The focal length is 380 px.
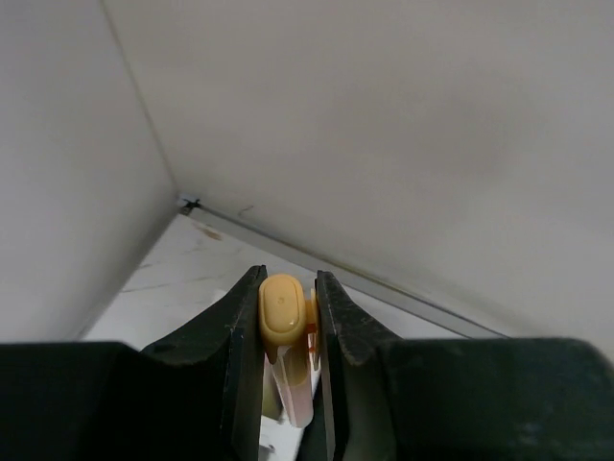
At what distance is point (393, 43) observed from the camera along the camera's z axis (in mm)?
255

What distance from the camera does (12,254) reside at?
341mm

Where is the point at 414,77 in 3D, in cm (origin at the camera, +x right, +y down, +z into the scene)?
(7.5, -11.4, 26.8)

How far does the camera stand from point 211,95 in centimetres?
36.9

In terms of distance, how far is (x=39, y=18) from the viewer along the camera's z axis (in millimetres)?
288

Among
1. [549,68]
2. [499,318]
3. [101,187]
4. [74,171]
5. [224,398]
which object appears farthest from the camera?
[499,318]

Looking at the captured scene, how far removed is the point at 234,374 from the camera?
8.3cm

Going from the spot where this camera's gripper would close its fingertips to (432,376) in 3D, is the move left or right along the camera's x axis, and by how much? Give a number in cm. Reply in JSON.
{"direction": "right", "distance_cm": 1.6}

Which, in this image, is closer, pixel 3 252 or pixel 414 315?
pixel 3 252

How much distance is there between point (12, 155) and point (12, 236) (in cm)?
7.6

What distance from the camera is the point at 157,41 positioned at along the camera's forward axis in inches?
13.46

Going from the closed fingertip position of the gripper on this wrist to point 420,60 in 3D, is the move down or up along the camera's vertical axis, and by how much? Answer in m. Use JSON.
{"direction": "up", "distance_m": 0.137}

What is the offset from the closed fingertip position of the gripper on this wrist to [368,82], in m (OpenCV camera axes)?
(0.051, -0.134, 0.136)

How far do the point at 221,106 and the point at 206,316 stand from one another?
1.066 feet

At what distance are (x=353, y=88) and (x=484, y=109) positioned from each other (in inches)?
3.87

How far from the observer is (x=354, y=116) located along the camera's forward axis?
318 millimetres

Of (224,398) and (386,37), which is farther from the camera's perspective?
(386,37)

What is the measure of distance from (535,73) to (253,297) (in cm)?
23.2

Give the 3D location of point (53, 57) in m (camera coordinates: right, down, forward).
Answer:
(-0.213, -0.148, 0.308)

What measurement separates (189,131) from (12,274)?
0.226 meters

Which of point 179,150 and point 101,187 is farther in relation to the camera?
point 179,150

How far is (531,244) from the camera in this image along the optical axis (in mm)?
347

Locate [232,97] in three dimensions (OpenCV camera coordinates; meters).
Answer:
(-0.074, -0.133, 0.360)

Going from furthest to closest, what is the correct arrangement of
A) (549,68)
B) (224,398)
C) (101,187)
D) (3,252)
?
1. (101,187)
2. (3,252)
3. (549,68)
4. (224,398)

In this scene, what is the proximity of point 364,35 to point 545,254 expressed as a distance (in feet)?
0.845

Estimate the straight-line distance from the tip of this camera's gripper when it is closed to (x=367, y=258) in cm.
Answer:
35.0

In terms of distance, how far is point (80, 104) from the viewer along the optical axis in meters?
0.349
